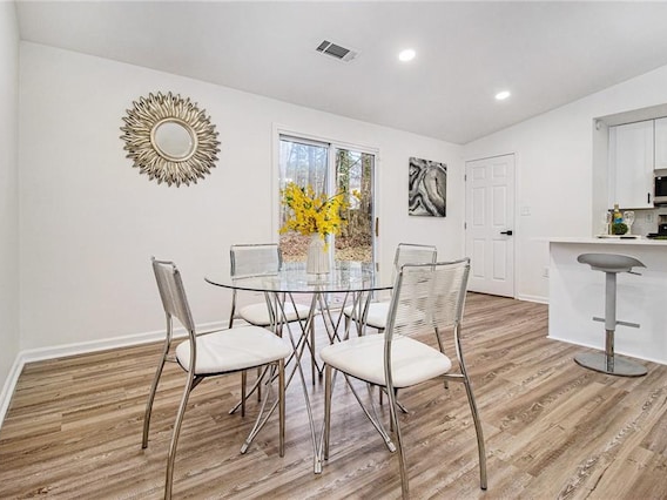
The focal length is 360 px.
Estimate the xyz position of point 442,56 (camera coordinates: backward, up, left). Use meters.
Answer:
(-3.43, 1.80, -1.01)

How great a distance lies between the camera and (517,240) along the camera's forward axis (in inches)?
209

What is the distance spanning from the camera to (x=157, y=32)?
8.85 ft

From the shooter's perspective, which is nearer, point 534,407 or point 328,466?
point 328,466

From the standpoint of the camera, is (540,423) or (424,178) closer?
(540,423)

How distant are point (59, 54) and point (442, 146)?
475cm

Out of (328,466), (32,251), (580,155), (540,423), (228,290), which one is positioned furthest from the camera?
(580,155)

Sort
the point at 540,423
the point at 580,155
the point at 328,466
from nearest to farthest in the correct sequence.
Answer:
the point at 328,466 < the point at 540,423 < the point at 580,155

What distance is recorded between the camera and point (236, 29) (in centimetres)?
277

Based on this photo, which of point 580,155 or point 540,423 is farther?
point 580,155

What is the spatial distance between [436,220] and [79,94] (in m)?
4.59

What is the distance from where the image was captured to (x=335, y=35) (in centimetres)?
295

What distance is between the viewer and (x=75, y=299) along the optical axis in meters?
2.85

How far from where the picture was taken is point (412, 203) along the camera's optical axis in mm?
5235

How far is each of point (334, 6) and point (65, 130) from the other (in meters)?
2.24

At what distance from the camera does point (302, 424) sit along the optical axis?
190 centimetres

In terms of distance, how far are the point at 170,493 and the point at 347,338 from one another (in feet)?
3.39

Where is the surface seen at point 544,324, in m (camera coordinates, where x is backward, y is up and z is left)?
(-3.90, -0.79, -2.22)

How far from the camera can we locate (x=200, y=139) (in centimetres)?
335

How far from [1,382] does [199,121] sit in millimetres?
2430

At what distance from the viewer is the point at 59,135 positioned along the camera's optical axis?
8.99 feet

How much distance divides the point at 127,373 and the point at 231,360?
1498 mm

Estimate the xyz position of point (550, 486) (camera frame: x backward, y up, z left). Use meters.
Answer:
(-1.45, -0.93, -0.85)
